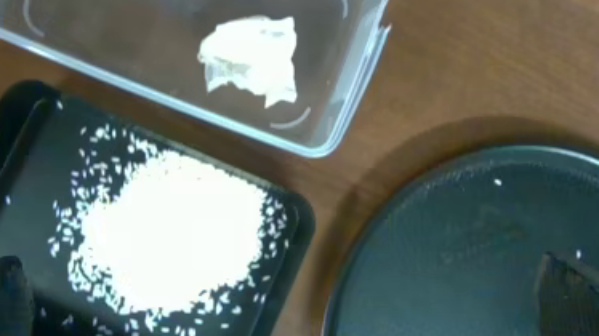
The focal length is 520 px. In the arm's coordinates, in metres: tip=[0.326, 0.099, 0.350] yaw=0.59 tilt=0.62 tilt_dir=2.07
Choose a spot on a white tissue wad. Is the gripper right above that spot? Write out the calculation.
White tissue wad: at (247, 48)
Spot straight below the gripper: (256, 203)
Offset right in the picture ≈ -0.010 m
Offset up in the picture ≈ 0.127 m
Picture right, in the arm's axes = (cos(yaw), sin(yaw)) = (cos(0.59), sin(0.59)) = (0.831, 0.556)
Picture up, in the arm's axes = (-sin(yaw), cos(yaw)) = (-0.556, 0.831)
Move = offset right × picture right + offset up × picture up = -0.010 × (0.831, 0.556) + 0.127 × (-0.556, 0.831) = (-0.079, 0.100) m
Goal = tip + move = (0.326, 0.099) + (-0.079, 0.100) = (0.247, 0.199) m
Distance to move = √((-0.079)² + 0.100²) = 0.127 m
Lined up (within 0.02 m)? 0.127 ≥ 0.02, so no
